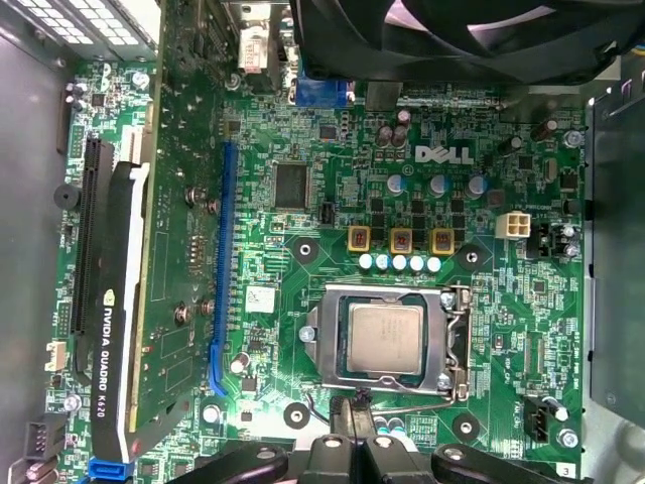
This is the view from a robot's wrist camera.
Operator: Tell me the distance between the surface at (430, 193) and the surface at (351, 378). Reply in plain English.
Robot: Straight line: 90 mm.
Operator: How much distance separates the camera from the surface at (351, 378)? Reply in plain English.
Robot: About 175 mm from the camera.
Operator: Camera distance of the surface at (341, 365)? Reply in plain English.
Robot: Maybe 177 mm.
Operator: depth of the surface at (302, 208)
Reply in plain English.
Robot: I'd estimate 184 mm.
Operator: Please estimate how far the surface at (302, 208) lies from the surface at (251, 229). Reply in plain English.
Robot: Looks like 26 mm.
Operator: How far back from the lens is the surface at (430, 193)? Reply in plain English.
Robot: Close to 180 mm.
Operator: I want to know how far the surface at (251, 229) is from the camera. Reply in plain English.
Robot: About 186 mm.
